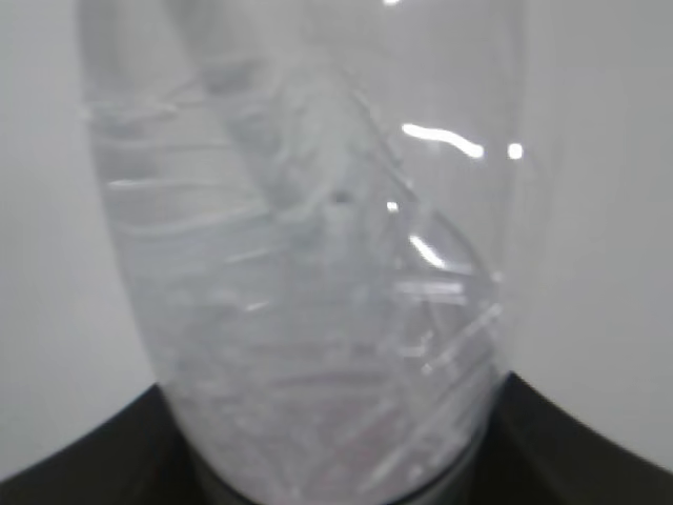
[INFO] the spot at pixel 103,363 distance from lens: 11.0 inches.
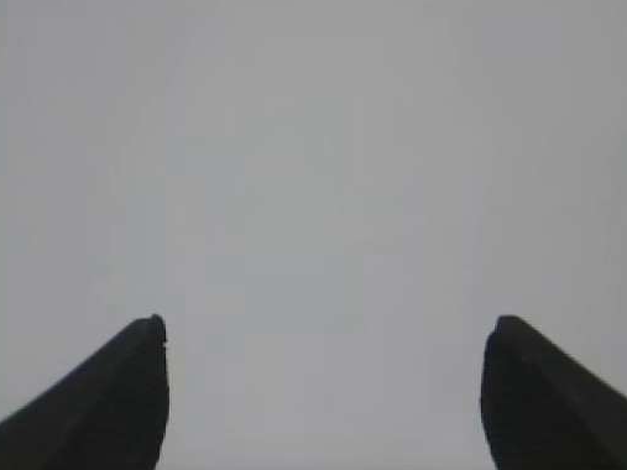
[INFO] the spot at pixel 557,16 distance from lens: 15.3 inches.
